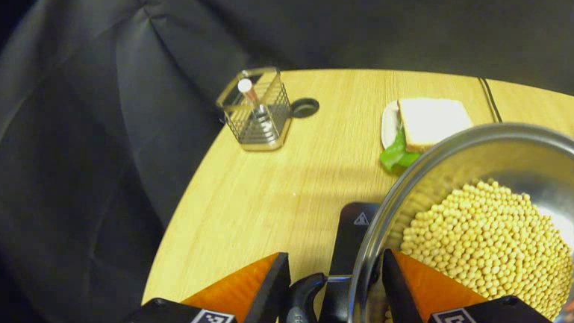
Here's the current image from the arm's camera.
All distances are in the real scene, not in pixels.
The estimated distance from the point at x=175, y=265 to the point at x=446, y=42 is 64.0 centimetres.
The direct distance between the point at x=440, y=202 and the point at x=355, y=55 works out to 42.9 centimetres.
Comparing the point at x=175, y=265 with the point at x=440, y=202, the nearer to the camera is the point at x=440, y=202.
From the camera's viewpoint, the farther of the point at x=355, y=55 and the point at x=446, y=42 is the point at x=355, y=55.
